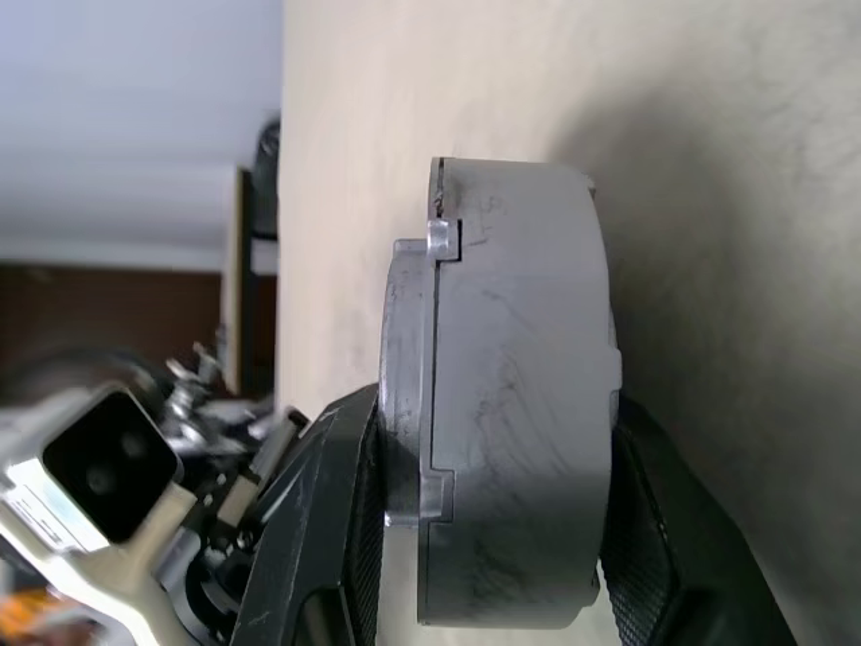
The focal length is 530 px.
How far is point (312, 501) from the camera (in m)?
0.066
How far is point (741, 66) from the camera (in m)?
0.086
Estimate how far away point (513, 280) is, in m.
0.074
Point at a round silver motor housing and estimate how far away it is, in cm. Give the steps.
Position in the image: (501, 364)
Edges: (382, 391), (617, 395)
Span in the image = √((617 - 382)² + (395 - 391)²) = 235 px
Physical span ≈ 3.2 cm
Distance = focal length · physical span / span in the image = 530 · 3.2 / 235 = 7.2 cm
